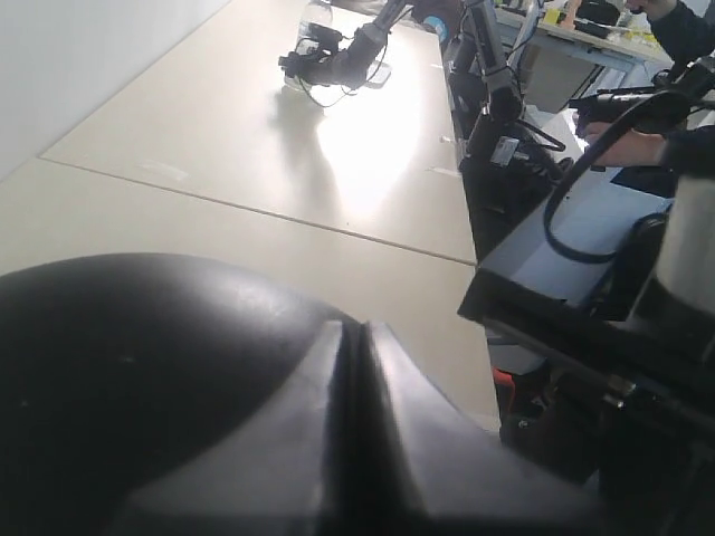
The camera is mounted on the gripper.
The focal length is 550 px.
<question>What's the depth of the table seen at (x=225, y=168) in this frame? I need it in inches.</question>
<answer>36.6</answer>
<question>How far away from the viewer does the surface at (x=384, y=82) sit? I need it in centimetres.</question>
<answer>139.1</answer>
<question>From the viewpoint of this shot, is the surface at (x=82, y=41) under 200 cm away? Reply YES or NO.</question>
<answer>YES</answer>
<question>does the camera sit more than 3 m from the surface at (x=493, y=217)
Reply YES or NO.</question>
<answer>NO</answer>
